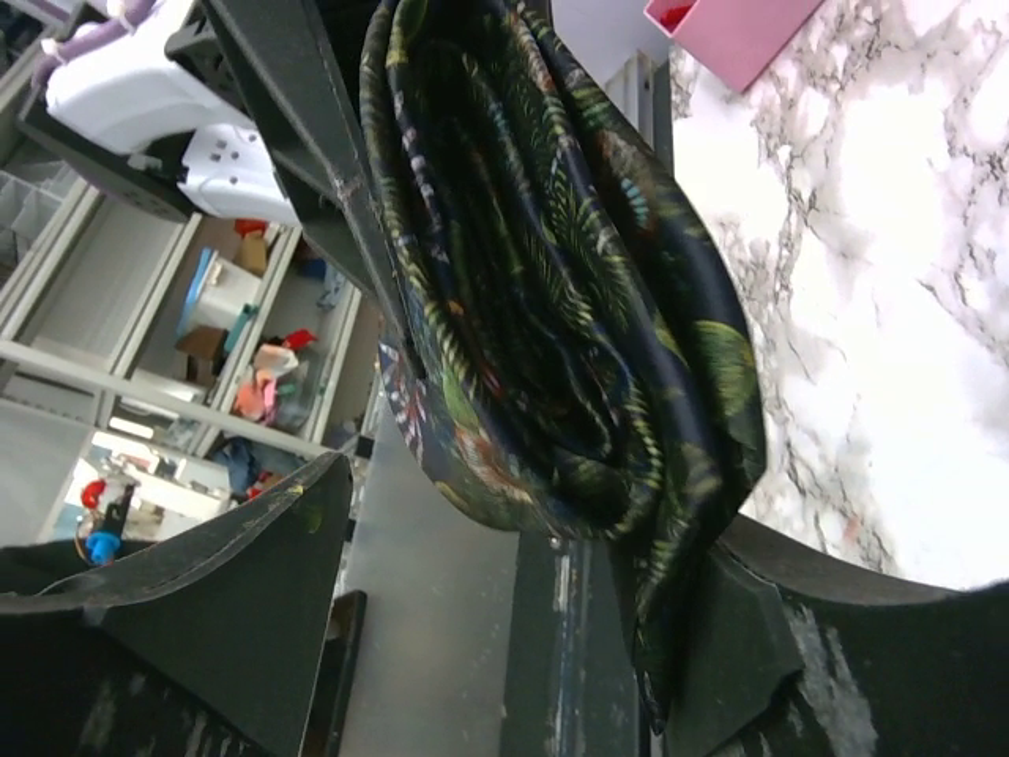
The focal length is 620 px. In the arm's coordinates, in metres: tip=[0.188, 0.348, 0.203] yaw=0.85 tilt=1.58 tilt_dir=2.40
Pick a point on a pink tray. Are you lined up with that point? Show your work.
Pink tray: pixel (733, 35)
Spot straight below the gripper: (483, 463)
Error right in the image ≈ 0.072 m
Error up in the image ≈ 0.361 m
Image right, in the arm's axes = (cos(yaw), sin(yaw)) = (cos(0.85), sin(0.85)) = (0.660, 0.751)
Image up, in the arm's axes = (-sin(yaw), cos(yaw)) = (-0.751, 0.660)
Move = error right × image right + error up × image up = 0.072 × (0.660, 0.751) + 0.361 × (-0.751, 0.660) = (-0.224, 0.292) m
Goal = tip + move = (0.188, 0.348) + (-0.224, 0.292) = (-0.036, 0.640) m
Length of the move = √((-0.224)² + 0.292²) = 0.368 m
Lined up (within 0.02 m)? 0.368 ≥ 0.02, so no
